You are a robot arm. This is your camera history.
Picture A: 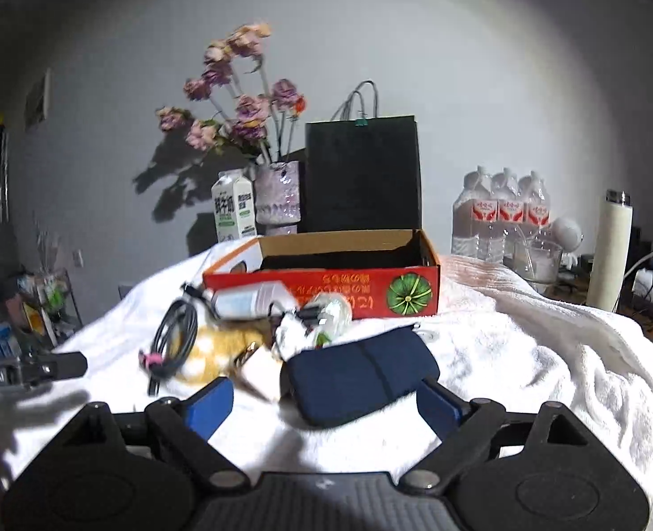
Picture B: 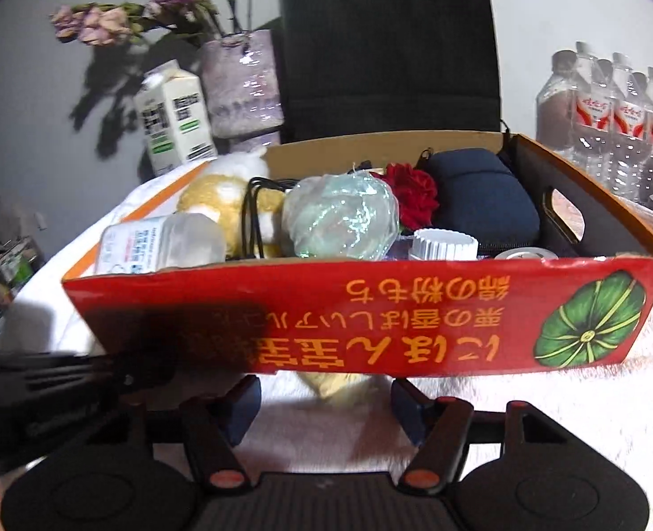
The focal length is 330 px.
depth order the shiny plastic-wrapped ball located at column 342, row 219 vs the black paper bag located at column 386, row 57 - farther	black paper bag
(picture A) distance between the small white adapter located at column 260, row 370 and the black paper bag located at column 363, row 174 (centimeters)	51.4
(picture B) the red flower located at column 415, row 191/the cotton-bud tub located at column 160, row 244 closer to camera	cotton-bud tub
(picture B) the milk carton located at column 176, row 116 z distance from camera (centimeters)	38.2
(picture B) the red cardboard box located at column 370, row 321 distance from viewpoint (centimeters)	12.9
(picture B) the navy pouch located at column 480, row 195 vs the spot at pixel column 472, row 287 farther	navy pouch located at column 480, row 195
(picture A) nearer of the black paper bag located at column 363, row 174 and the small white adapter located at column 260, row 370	small white adapter
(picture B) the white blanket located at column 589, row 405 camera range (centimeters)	10.7
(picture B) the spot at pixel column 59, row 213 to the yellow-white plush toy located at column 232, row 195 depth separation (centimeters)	71.9
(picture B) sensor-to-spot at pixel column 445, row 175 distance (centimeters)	23.1
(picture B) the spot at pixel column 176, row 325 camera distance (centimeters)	14.7
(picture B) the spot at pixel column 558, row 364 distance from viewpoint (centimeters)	12.6
